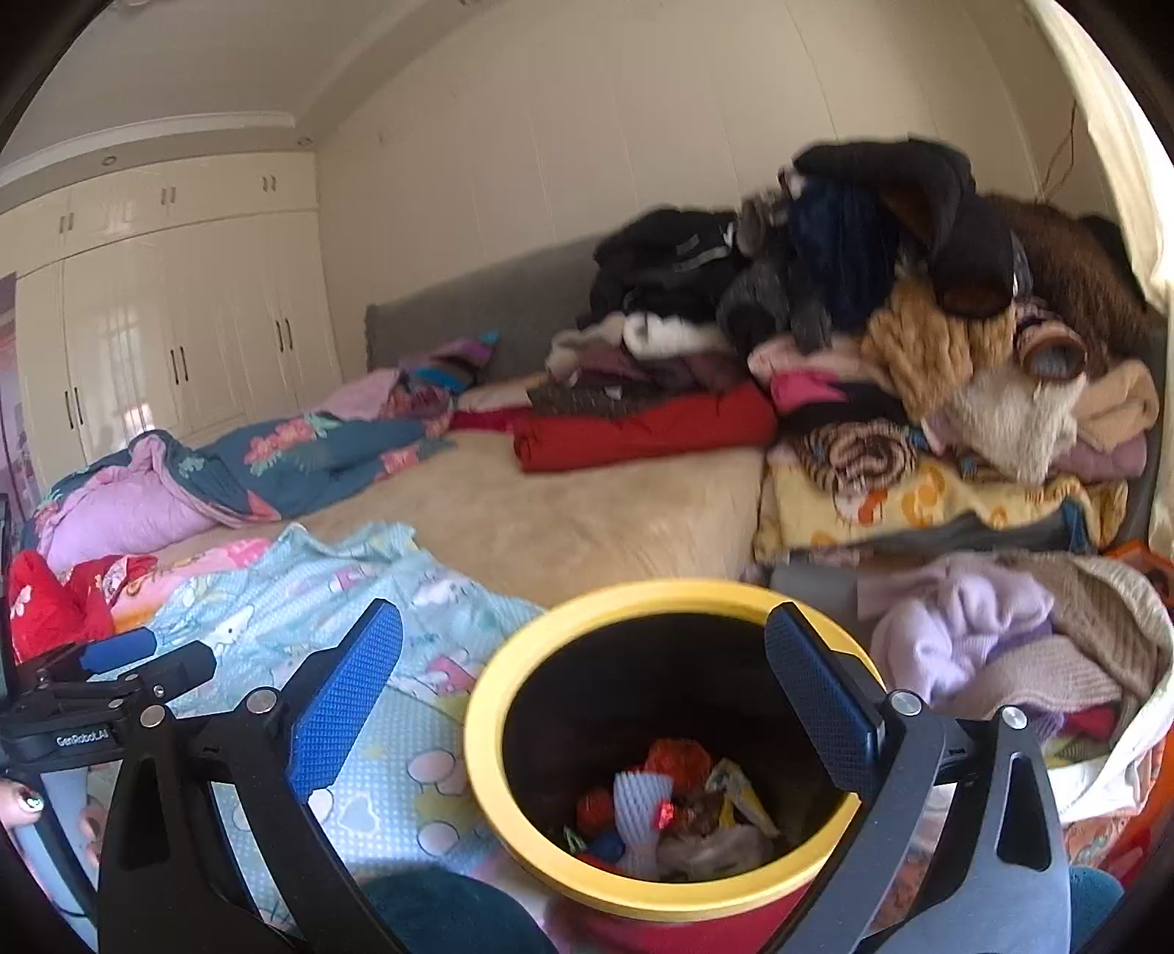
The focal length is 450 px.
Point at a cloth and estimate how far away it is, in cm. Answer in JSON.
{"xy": [735, 419], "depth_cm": 79.7}
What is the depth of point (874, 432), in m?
0.620
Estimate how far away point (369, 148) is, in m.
2.009
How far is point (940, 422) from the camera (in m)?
0.577
